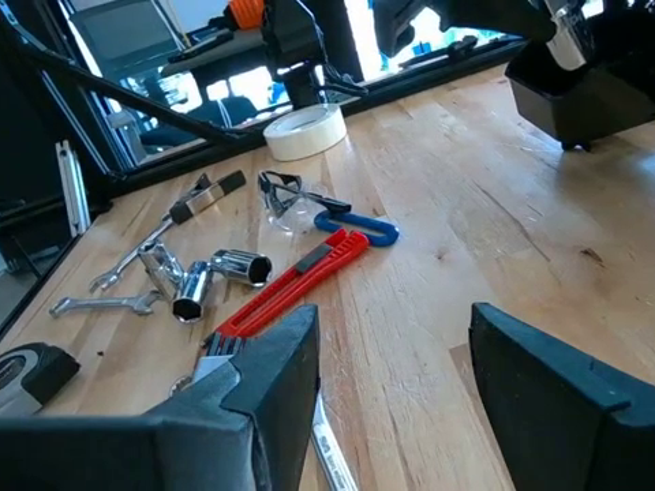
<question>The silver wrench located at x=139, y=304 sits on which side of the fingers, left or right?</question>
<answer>Left.</answer>
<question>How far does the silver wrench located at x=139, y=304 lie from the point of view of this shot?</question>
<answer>Roughly 41cm.</answer>
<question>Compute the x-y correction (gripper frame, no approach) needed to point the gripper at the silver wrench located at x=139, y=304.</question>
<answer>21cm left, then 14cm down.</answer>
